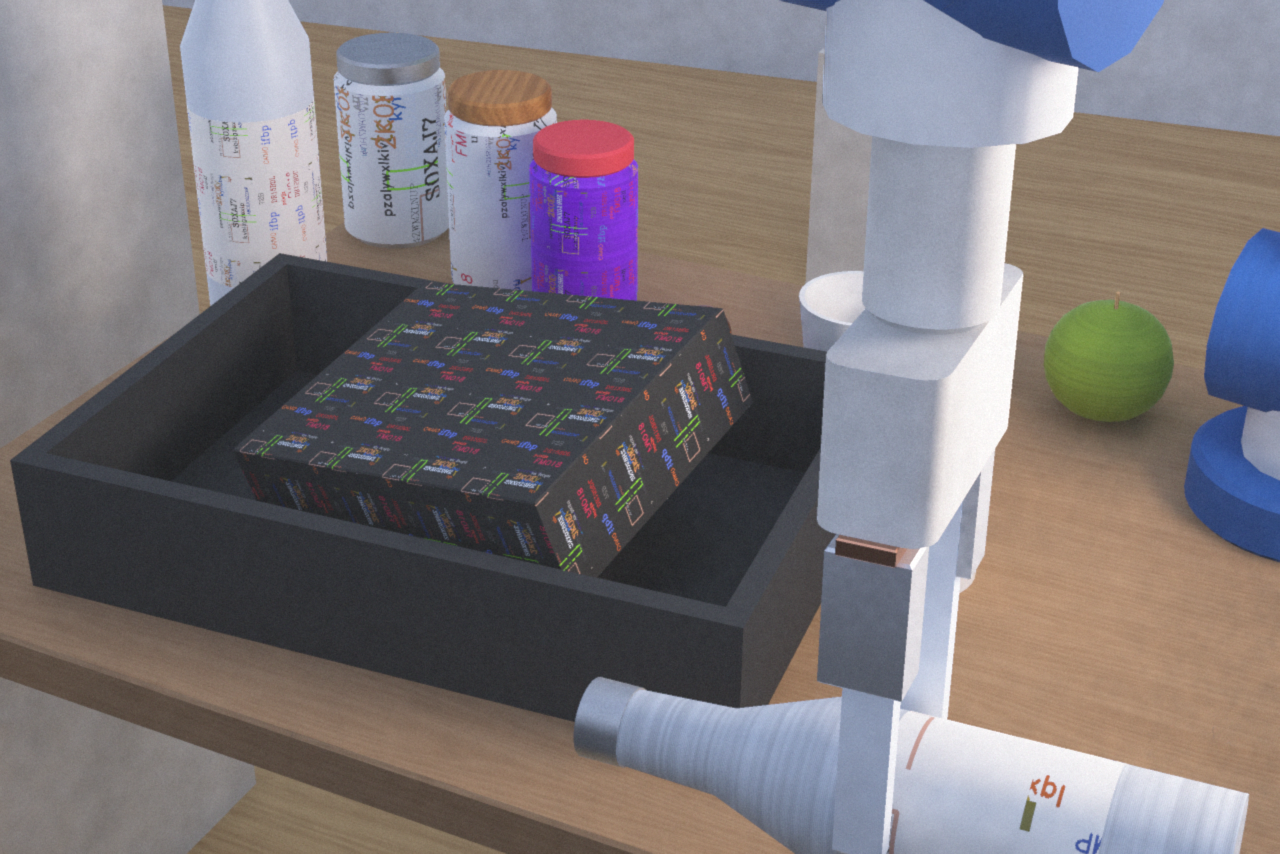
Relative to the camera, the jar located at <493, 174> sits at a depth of 1216 mm.
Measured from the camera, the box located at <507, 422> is 926 mm away.
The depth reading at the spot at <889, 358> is 557 mm.
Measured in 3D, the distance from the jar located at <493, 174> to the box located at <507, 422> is 332 mm.
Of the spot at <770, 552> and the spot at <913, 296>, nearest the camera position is the spot at <913, 296>.
